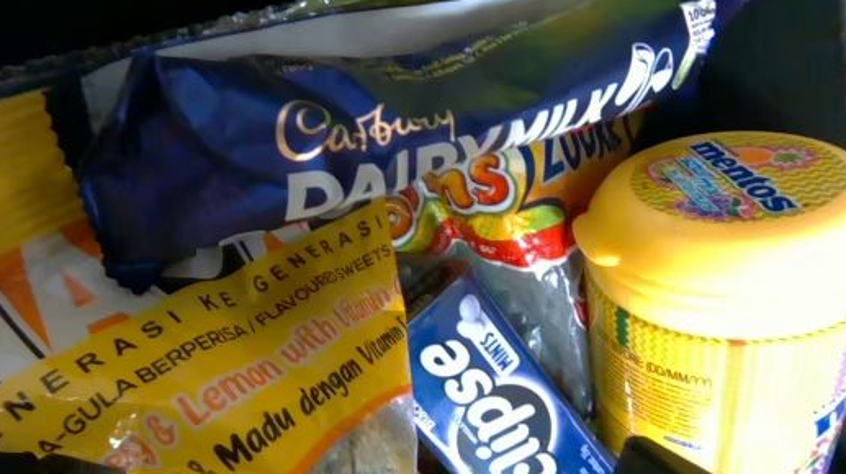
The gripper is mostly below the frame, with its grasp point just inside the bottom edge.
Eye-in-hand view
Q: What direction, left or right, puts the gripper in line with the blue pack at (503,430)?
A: Right, that's it.
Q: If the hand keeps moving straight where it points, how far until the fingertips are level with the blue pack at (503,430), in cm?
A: About 3.3 cm along the axis.
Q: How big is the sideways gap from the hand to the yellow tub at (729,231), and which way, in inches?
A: It's 2.7 in right.
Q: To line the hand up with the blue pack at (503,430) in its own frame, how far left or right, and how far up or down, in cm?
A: It's 3.6 cm right and 2.2 cm down in the gripper's frame.
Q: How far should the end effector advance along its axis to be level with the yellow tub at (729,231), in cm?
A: About 2.2 cm along the axis.
